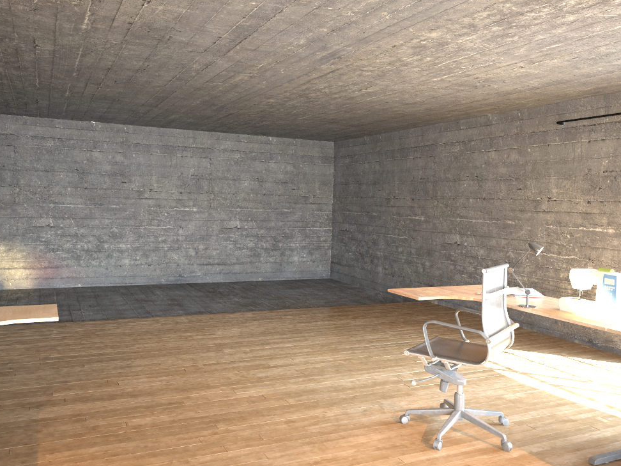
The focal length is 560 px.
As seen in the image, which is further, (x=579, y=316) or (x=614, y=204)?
(x=614, y=204)

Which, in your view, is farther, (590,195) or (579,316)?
(590,195)

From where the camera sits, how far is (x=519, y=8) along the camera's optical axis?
3.17 meters

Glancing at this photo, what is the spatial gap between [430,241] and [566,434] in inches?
183

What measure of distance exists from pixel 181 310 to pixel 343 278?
12.5ft

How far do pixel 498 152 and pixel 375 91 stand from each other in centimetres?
204

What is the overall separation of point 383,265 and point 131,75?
5.23 m

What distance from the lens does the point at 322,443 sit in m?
3.30

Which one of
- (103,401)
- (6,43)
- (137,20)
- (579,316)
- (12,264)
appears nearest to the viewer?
(579,316)

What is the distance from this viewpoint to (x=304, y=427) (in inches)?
138

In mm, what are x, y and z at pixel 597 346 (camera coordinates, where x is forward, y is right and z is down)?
(5687, 2832, 1108)

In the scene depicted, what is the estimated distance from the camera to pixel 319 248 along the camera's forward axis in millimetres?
10683

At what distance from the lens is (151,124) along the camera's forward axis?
8.95 meters

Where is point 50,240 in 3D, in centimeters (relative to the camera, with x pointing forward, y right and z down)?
(868, -399, 11)

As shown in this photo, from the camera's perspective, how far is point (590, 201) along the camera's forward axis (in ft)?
18.7

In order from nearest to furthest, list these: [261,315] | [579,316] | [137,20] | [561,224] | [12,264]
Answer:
[579,316] < [137,20] < [561,224] < [261,315] < [12,264]

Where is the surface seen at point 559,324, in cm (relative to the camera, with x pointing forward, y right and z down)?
(609, 264, 96)

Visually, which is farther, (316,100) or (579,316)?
(316,100)

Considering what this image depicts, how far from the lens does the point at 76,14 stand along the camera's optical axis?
11.5 ft

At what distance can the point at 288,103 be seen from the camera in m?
6.60

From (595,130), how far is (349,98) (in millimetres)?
2529

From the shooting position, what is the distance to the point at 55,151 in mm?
8620

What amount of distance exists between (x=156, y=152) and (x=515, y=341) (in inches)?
246
